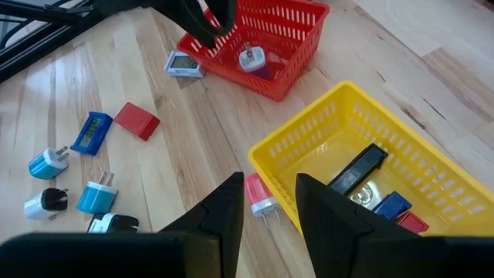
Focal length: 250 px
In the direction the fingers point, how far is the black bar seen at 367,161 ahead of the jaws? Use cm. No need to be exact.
9 centimetres

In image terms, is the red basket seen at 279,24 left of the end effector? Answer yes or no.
no

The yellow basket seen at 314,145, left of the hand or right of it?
right

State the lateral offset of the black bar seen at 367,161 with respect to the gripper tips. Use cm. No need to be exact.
9 centimetres to the right

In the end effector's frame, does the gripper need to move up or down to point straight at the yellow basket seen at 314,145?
down

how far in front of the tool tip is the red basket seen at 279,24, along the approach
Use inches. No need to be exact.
10 inches

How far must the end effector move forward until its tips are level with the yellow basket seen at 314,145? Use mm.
144 millimetres

